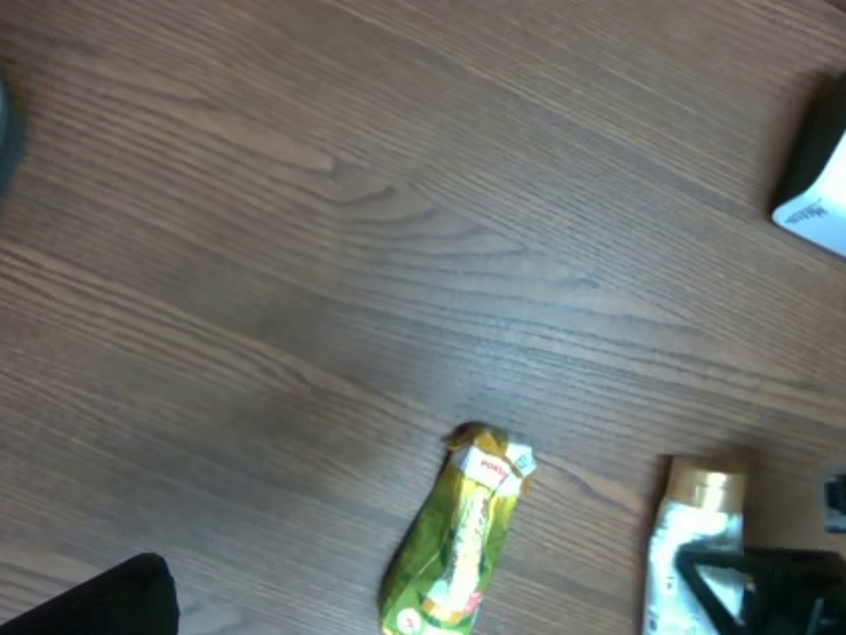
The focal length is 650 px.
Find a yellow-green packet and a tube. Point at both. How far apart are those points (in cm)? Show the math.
Yellow-green packet: at (444, 567), depth: about 37.8 cm
Tube: at (700, 507), depth: about 42.5 cm
Difference in the image plane: about 16.5 cm
Depth difference = 42.5 - 37.8 = 4.7 cm
Distance = sqrt(difference in the image plane^2 + depth difference^2) = sqrt(16.5^2 + 4.7^2) = 17.2 cm
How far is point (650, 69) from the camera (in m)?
0.439
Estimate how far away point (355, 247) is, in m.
0.407
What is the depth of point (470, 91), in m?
0.417
